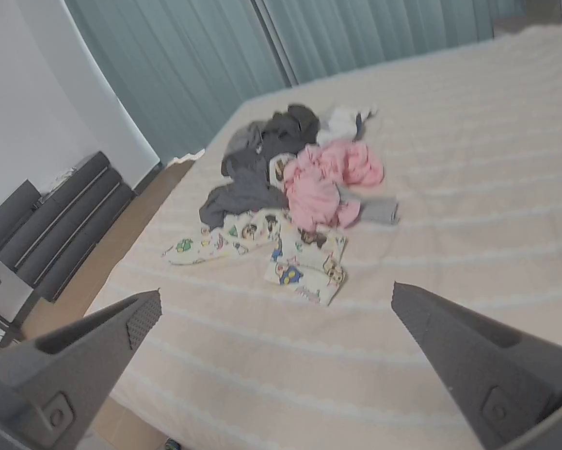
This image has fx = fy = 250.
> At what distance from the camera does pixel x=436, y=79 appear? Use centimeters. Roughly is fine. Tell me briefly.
Relative to the camera, pixel x=436, y=79 sits at a depth of 75 cm.
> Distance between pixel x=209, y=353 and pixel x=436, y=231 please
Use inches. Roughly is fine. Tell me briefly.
The distance of pixel x=209, y=353 from pixel x=436, y=231 is about 17 in.
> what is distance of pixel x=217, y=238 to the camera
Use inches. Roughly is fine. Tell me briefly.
The z-distance from the camera to pixel x=217, y=238 is 23 in.
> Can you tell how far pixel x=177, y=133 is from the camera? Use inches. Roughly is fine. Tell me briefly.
Pixel x=177, y=133 sits 82 in from the camera.
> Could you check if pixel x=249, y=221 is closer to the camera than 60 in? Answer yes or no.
Yes
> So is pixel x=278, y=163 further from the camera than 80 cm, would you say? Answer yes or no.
No
